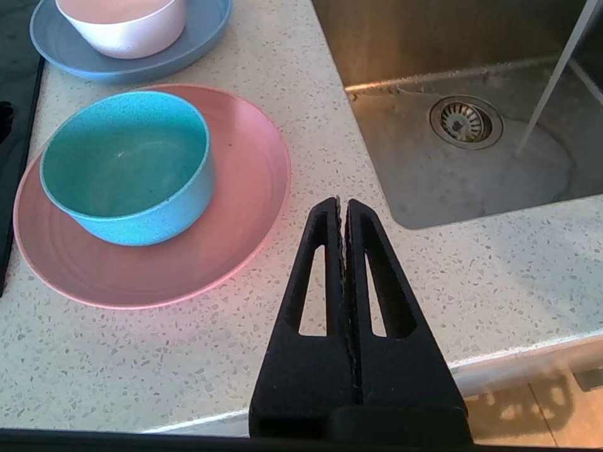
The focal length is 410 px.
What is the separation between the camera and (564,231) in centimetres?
31.2

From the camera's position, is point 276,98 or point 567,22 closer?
point 276,98

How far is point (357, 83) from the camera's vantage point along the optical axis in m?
0.70

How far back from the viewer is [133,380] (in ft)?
0.84

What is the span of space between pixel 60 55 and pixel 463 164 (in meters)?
0.55

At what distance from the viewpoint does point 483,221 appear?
31.5cm

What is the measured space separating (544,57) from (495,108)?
0.492 feet

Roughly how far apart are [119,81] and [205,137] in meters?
0.15

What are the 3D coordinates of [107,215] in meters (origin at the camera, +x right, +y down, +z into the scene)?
(-0.148, -0.008, 0.309)

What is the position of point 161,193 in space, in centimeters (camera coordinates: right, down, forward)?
(-11.0, -2.5, 32.0)

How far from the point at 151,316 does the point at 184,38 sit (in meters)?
0.29

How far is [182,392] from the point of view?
25.3cm

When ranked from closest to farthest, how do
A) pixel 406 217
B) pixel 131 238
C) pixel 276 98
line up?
pixel 131 238 → pixel 276 98 → pixel 406 217

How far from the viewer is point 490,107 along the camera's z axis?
0.70 m

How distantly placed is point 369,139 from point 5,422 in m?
0.57

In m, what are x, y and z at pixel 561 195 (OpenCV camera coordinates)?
(0.388, -0.045, 0.610)

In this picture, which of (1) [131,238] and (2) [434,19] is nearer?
(1) [131,238]

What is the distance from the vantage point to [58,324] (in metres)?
0.28

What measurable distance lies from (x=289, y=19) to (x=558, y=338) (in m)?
0.40

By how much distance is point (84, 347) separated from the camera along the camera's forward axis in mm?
268

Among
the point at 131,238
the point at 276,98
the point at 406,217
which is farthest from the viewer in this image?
the point at 406,217

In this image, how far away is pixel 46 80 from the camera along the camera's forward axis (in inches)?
15.63

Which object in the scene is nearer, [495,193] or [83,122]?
[83,122]
